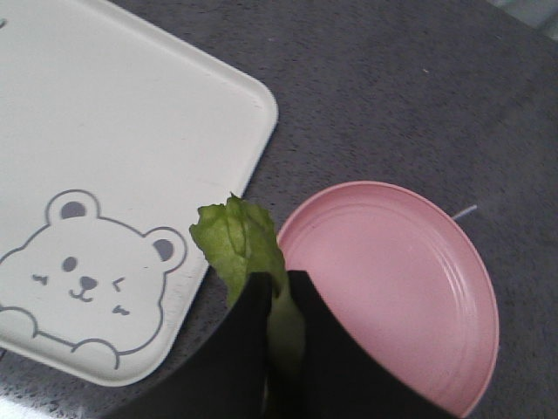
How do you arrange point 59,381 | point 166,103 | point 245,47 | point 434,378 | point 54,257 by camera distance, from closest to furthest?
1. point 59,381
2. point 54,257
3. point 434,378
4. point 166,103
5. point 245,47

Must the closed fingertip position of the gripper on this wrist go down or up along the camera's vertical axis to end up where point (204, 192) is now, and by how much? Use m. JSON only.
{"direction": "up", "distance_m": 0.033}

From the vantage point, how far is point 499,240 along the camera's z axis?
1.385 ft

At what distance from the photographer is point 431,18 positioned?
524mm

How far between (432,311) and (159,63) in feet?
1.031

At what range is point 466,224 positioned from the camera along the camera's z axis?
41.7cm

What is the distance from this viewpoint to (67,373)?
0.916 feet

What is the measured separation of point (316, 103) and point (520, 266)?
9.80 inches

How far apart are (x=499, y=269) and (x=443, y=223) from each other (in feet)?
0.268

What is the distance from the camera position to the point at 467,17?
54.7 cm

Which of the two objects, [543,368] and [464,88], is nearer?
[543,368]

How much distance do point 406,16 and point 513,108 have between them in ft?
0.538

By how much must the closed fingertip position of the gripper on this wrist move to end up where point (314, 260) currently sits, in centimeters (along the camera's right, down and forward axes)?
(2.9, 2.2, 23.0)

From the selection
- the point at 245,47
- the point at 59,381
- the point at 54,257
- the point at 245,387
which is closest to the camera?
the point at 245,387

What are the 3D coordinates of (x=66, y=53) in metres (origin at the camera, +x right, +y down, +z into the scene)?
(-0.173, -0.118, 0.359)

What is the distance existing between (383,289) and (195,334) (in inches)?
6.10

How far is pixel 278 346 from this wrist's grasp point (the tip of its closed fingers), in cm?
1.9

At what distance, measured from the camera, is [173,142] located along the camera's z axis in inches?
14.04

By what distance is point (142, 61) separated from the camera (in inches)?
14.80

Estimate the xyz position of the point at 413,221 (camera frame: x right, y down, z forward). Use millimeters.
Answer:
(119, 22, 383)

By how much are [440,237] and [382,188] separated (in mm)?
68

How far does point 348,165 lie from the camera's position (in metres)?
0.403

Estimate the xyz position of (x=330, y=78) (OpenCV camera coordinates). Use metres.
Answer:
(0.052, -0.119, 0.439)

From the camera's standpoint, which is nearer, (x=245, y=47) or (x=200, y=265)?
(x=200, y=265)

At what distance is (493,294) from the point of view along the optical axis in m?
0.362

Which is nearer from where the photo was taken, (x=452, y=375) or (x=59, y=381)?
(x=59, y=381)

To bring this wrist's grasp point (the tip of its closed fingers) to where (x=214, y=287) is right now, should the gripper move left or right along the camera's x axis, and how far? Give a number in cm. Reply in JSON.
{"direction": "left", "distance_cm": 4.8}
